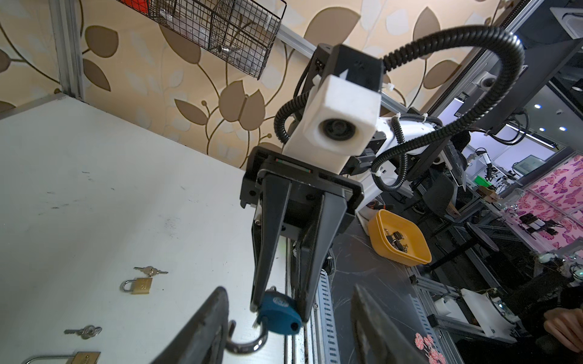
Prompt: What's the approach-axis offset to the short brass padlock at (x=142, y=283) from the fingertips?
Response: Approx. 18.9cm.

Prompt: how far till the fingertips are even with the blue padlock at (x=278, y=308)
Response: Approx. 0.9cm.

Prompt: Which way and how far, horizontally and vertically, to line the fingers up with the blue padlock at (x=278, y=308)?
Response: Left: 0.6cm; down: 2.0cm.

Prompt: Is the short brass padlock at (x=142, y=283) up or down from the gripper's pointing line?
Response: Down.

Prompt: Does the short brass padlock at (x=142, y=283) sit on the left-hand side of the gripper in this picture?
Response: Yes.

